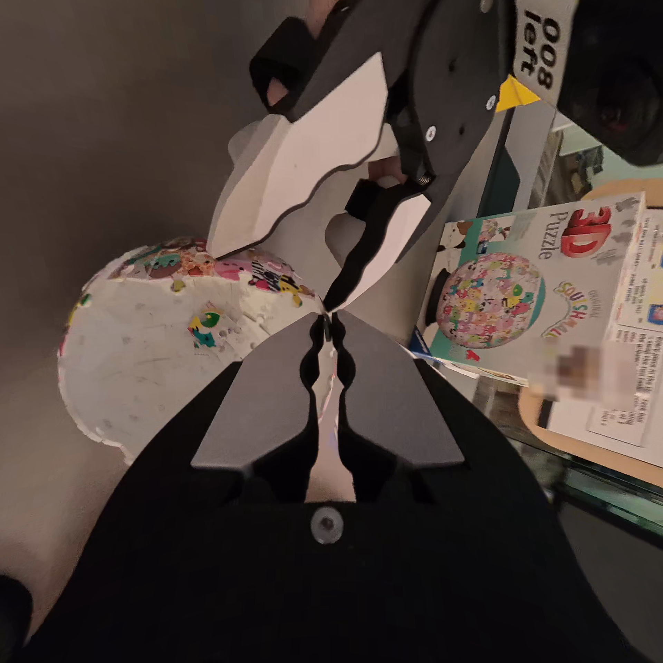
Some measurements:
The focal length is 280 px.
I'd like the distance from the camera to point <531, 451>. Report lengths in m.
3.832 m

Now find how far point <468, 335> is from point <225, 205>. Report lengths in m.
0.309 m

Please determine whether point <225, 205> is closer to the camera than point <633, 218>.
yes

